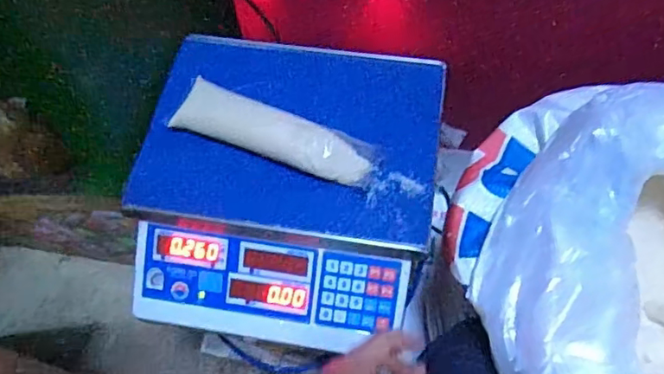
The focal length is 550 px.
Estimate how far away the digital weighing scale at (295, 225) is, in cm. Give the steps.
Opposite edges: (121, 196), (433, 196)
True size: about 32.6 cm
Size in the image = 433 - 121 = 312 px
Depth = focal length * true size / size in the image = 550 * 32.6 / 312 = 57.5 cm
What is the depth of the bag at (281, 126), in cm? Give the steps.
Opposite edges: (181, 103), (374, 168)
True size: about 20.7 cm
Size in the image = sqrt((374 - 181)^2 + (168 - 103)^2) = 204 px
Depth = focal length * true size / size in the image = 550 * 20.7 / 204 = 55.8 cm
